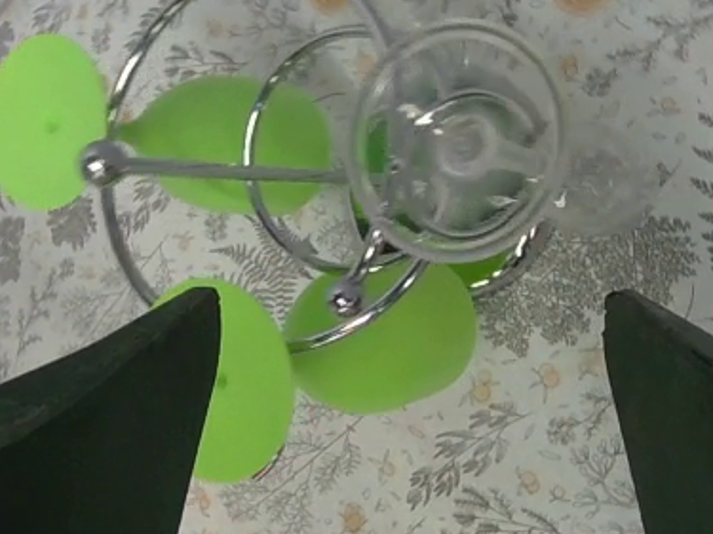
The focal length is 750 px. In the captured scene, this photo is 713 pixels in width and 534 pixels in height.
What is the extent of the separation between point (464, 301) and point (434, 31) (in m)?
0.210

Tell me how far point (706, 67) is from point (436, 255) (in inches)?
11.41

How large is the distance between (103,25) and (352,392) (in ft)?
1.467

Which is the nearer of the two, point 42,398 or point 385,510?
point 42,398

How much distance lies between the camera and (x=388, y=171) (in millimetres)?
226

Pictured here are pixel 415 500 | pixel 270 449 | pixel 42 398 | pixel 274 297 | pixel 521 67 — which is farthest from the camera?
pixel 274 297

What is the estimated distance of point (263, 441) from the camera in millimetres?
272

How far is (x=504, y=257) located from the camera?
0.460 metres

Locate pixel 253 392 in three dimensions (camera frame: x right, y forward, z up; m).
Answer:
(-0.036, 0.274, -0.044)

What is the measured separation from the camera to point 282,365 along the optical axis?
10.47 inches

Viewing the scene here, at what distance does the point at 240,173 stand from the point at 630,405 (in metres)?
0.175

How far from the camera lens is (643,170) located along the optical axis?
431 mm

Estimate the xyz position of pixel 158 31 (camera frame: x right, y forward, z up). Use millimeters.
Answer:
(-80, 301, 96)

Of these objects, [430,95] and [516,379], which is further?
[516,379]

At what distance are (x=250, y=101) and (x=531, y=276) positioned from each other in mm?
205

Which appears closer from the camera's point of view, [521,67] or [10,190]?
[521,67]

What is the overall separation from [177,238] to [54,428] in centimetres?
53.4

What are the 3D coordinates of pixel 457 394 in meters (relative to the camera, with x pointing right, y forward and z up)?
(0.068, 0.498, -0.084)

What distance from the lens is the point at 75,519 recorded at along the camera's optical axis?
9.3 cm

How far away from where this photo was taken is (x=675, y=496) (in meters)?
0.108

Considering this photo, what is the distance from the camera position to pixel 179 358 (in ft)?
0.423

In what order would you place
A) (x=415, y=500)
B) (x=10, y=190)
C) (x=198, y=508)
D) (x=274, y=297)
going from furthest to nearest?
1. (x=198, y=508)
2. (x=274, y=297)
3. (x=415, y=500)
4. (x=10, y=190)

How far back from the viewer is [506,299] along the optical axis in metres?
0.477
